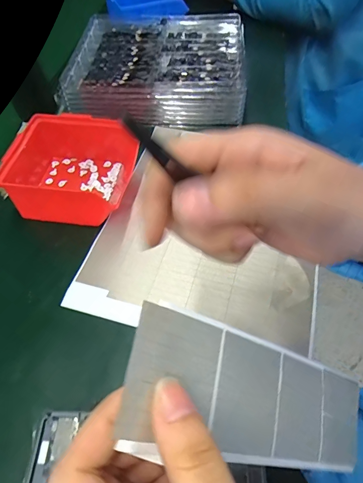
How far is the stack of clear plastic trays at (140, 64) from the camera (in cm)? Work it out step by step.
Edge pixels: (58, 80), (246, 80)
True size ≈ 29.4 cm
Size in the image = 246 − 58 = 188 px
Focal length ≈ 350 px
Distance = focal length × true size ÷ size in the image = 350 × 29.4 ÷ 188 = 54.7 cm
